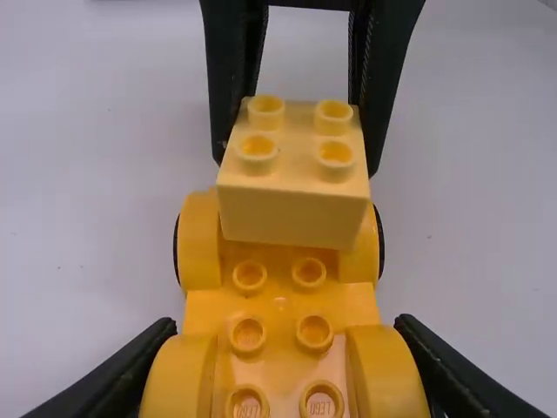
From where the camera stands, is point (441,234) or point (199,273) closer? Point (199,273)
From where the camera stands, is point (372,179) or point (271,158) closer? Point (271,158)
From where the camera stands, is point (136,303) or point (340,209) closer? Point (340,209)
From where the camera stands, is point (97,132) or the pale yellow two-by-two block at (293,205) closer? The pale yellow two-by-two block at (293,205)
